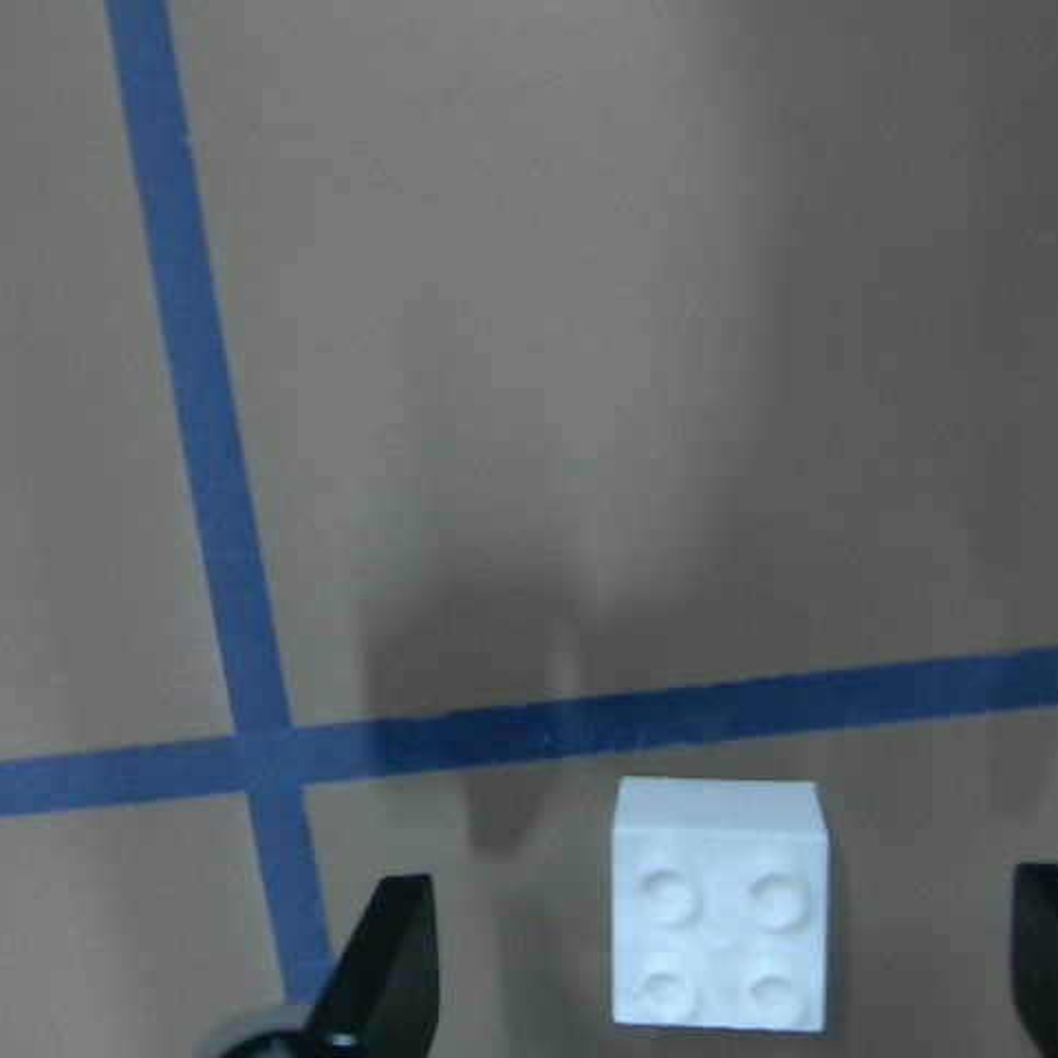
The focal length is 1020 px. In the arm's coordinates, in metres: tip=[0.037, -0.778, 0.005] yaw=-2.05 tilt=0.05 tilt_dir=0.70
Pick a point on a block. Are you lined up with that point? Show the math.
Block: pixel (721, 937)
Where the gripper would land: (717, 899)
Error right in the image: about 0.000 m
Error up in the image: about -0.002 m
Image right, in the arm's axes = (cos(yaw), sin(yaw)) = (cos(-2.05), sin(-2.05)) = (-0.461, -0.887)
Image up, in the arm's axes = (-sin(yaw), cos(yaw)) = (0.887, -0.461)
Move = error right * image right + error up * image up = 0.000 * (-0.461, -0.887) + (-0.002) * (0.887, -0.461) = (-0.002, 0.001) m
Target = tip + move = (0.037, -0.778) + (-0.002, 0.001) = (0.035, -0.777) m
Distance to move = sqrt((-0.002)^2 + 0.001^2) = 0.002 m
Lined up (within 0.02 m)? 0.002 < 0.02, so yes
